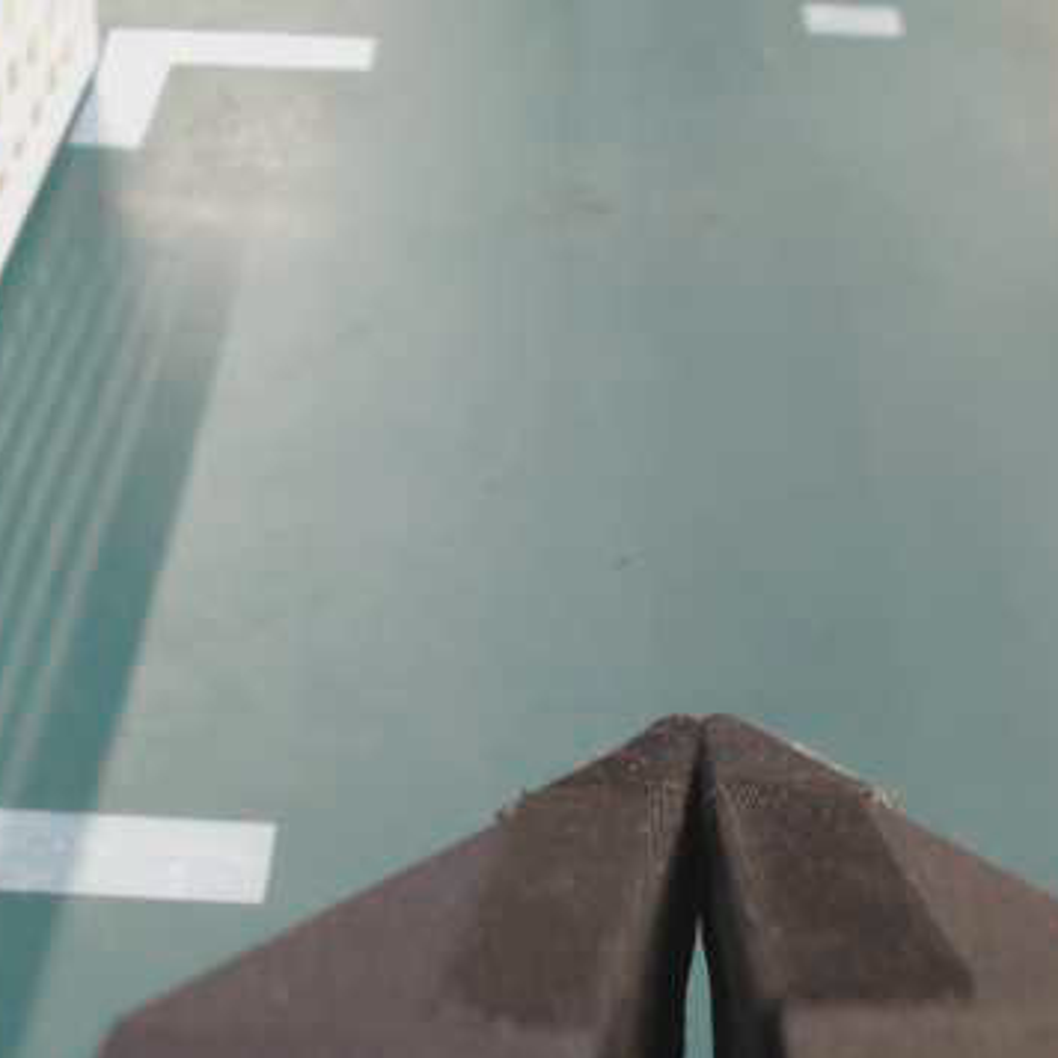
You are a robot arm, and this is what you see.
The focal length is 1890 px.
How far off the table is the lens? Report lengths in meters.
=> 0.257
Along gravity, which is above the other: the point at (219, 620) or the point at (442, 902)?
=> point at (442, 902)
